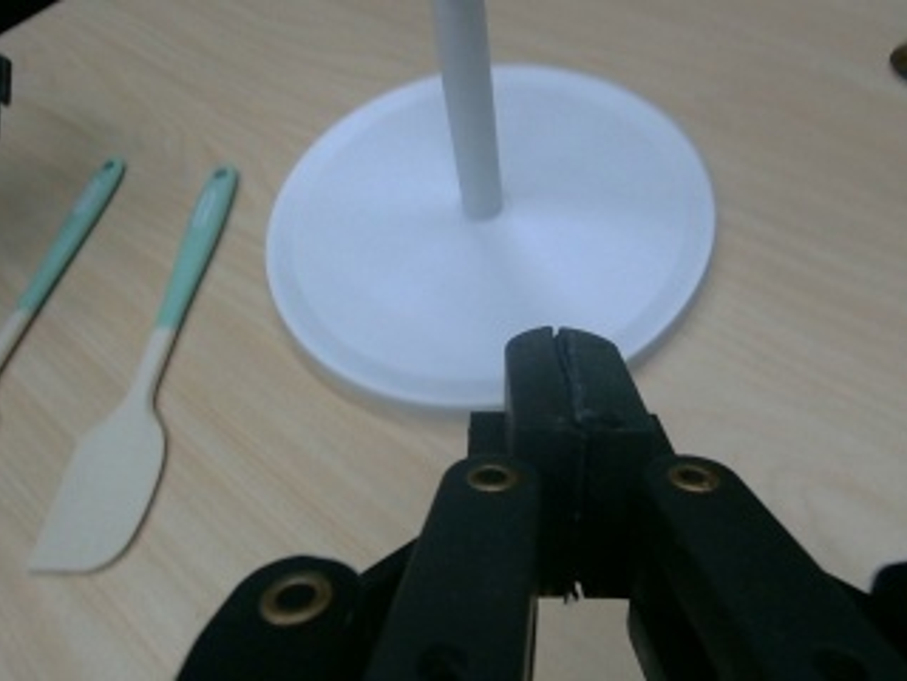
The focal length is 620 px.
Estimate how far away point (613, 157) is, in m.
0.297
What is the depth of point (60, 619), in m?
0.220
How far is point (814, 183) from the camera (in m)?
0.289
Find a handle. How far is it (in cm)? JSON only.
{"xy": [103, 185], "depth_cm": 33.1}
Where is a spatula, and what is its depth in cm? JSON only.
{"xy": [111, 478], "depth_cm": 24.6}
